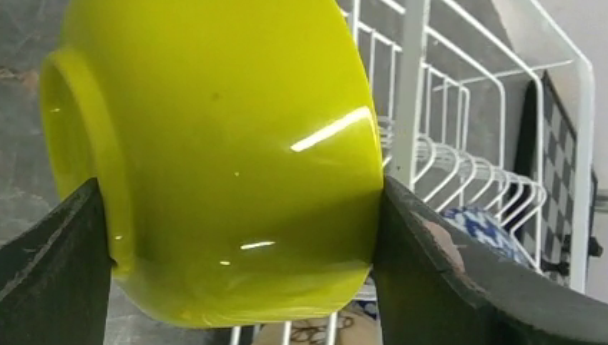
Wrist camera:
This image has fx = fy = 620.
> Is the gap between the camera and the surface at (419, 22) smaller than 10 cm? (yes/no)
No
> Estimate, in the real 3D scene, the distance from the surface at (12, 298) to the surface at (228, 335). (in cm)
About 26.3 cm apart.
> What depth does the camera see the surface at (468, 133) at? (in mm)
Approximately 604 mm.
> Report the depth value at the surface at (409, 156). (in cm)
24.3 cm from the camera.
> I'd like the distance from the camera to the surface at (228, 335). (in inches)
Its depth is about 13.1 in.
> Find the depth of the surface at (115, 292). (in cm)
27.2 cm.
